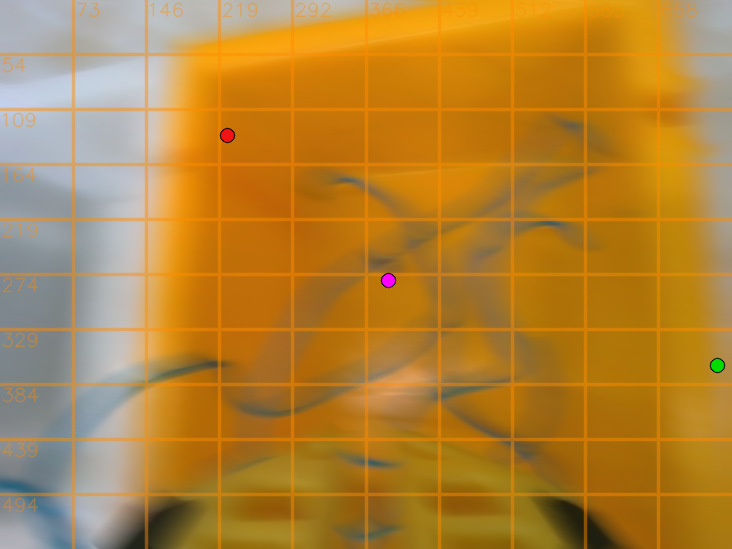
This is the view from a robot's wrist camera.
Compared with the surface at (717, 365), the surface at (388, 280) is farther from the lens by 3.8 in.
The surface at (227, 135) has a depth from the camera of 5.0 in.
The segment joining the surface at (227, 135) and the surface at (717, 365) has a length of 4.9 in.
